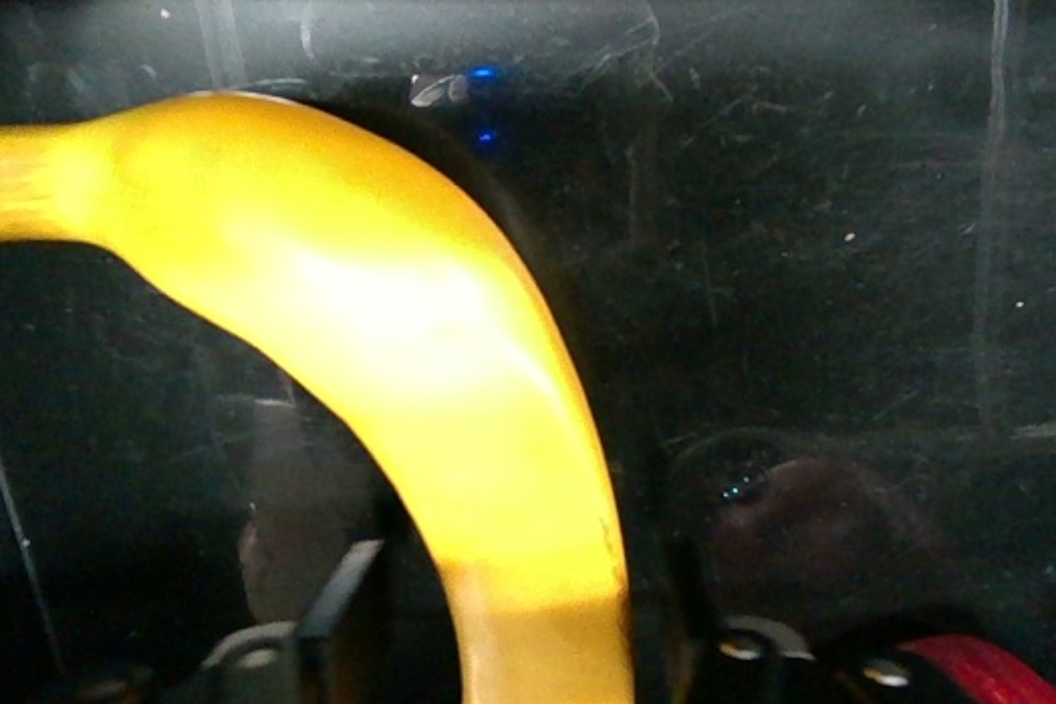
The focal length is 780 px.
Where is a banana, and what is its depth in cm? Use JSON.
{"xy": [406, 398], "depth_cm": 11.6}
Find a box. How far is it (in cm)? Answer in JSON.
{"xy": [869, 235], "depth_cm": 15.2}
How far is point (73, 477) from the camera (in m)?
0.156
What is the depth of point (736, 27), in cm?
13.8
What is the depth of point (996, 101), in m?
0.146
